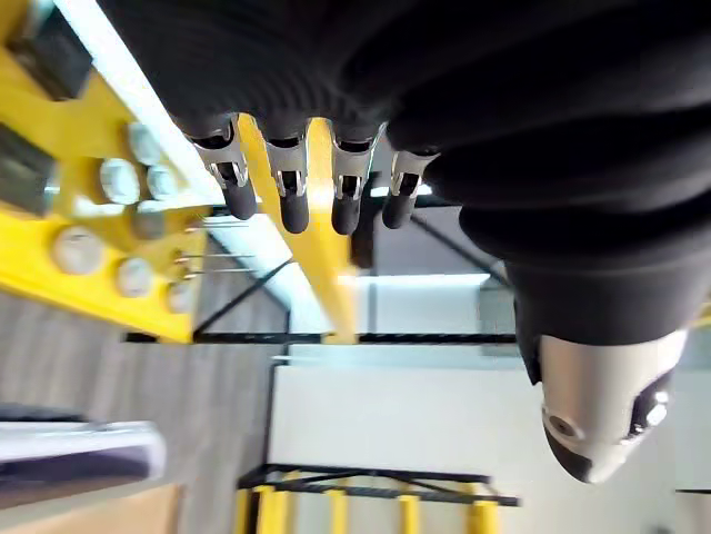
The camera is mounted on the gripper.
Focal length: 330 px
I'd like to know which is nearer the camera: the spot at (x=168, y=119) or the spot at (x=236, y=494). Of the spot at (x=168, y=119) and the spot at (x=236, y=494), the lower depth value goes to the spot at (x=168, y=119).
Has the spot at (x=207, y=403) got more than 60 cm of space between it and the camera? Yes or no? yes
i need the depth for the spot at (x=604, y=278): The distance between the lens and the spot at (x=604, y=278) is 8 cm.
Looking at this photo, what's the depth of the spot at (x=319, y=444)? Judging by eye, the spot at (x=319, y=444) is 215 cm from the camera.
